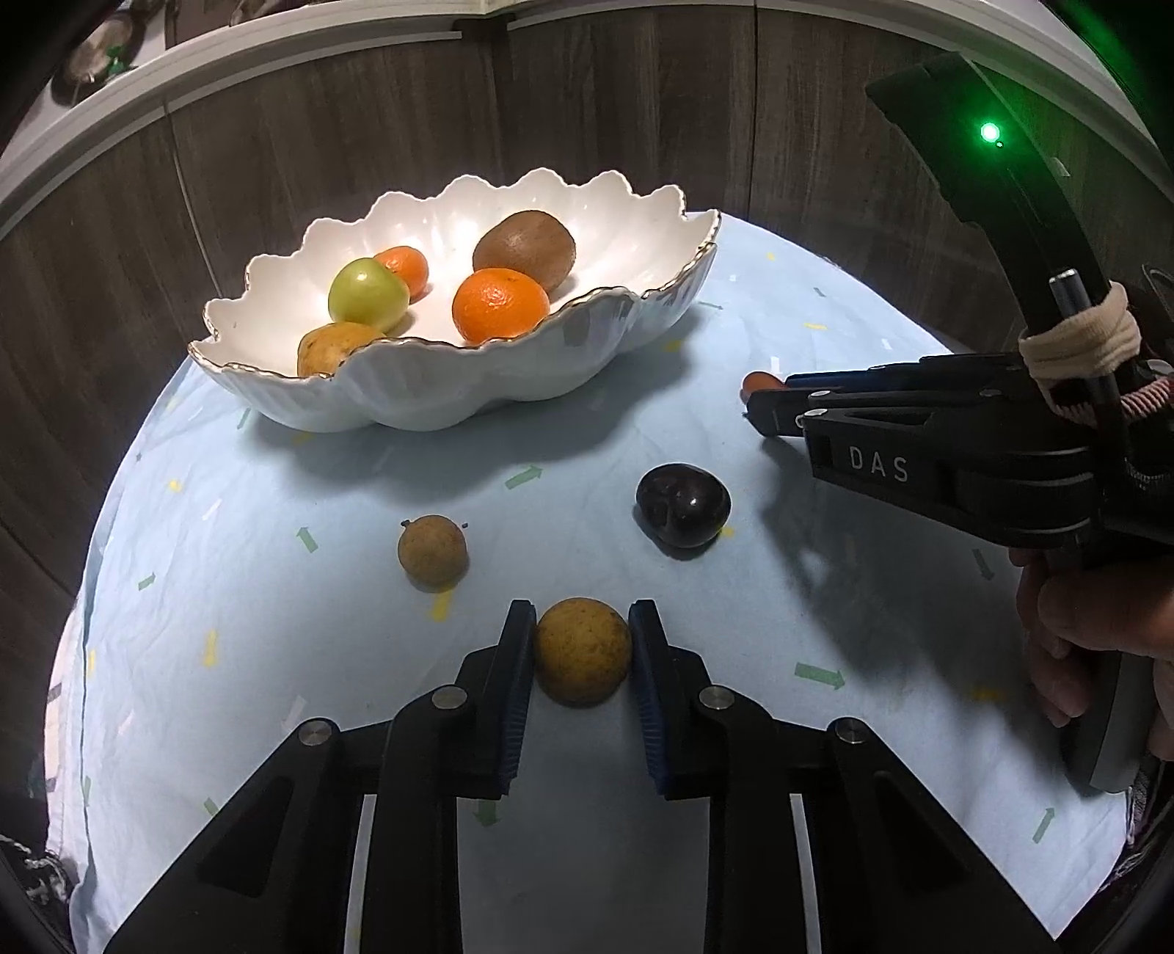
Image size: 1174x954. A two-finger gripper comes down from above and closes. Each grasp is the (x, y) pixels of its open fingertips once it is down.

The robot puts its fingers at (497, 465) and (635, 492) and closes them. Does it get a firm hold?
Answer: No

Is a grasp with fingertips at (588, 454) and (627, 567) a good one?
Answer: No

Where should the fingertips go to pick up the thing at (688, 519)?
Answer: [[604, 503], [757, 534]]

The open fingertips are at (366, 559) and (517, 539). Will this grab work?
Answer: Yes

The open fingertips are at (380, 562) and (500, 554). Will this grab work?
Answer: Yes

